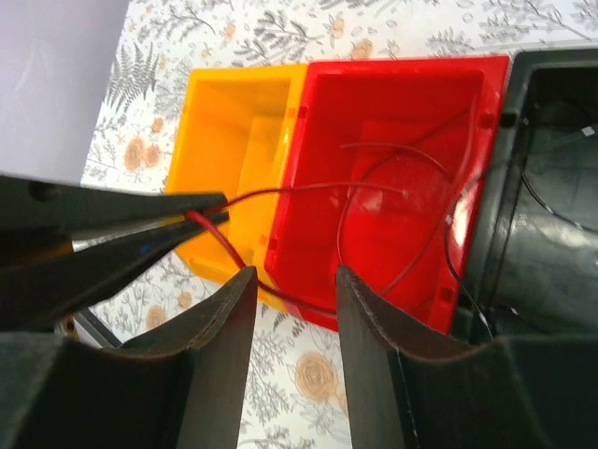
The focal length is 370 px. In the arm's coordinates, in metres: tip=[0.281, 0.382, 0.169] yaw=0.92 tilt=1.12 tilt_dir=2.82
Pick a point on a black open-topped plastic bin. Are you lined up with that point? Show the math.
Black open-topped plastic bin: at (533, 264)
Going straight down, the gripper lands at: (409, 279)
Gap right in the image ≈ 0.079 m
Gap up in the image ≈ 0.009 m
Image right, in the arm's axes = (cos(yaw), sin(yaw)) = (cos(0.92), sin(0.92)) = (0.606, 0.796)
Image up, in the arm's axes = (-sin(yaw), cos(yaw)) = (-0.796, 0.606)
Move = gap right × image right + gap up × image up = 0.079 × (0.606, 0.796) + 0.009 × (-0.796, 0.606) = (0.041, 0.068) m
Goal = tip + move = (0.281, 0.382) + (0.041, 0.068) = (0.322, 0.450) m
Length of the move = √(0.041² + 0.068²) = 0.079 m
Lined up (within 0.02 m)? 0.079 ≥ 0.02, so no
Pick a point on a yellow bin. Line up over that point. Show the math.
Yellow bin: at (239, 111)
Going straight down, the gripper lands at: (409, 279)
Gap right in the image ≈ -0.142 m
Gap up in the image ≈ 0.156 m
Image right, in the arm's axes = (cos(yaw), sin(yaw)) = (cos(0.92), sin(0.92)) = (0.606, 0.796)
Image up, in the arm's axes = (-sin(yaw), cos(yaw)) = (-0.796, 0.606)
Move = gap right × image right + gap up × image up = -0.142 × (0.606, 0.796) + 0.156 × (-0.796, 0.606) = (-0.210, -0.018) m
Goal = tip + move = (0.281, 0.382) + (-0.210, -0.018) = (0.071, 0.364) m
Length of the move = √((-0.210)² + (-0.018)²) = 0.211 m
Already lined up (within 0.02 m)? 0.211 ≥ 0.02, so no
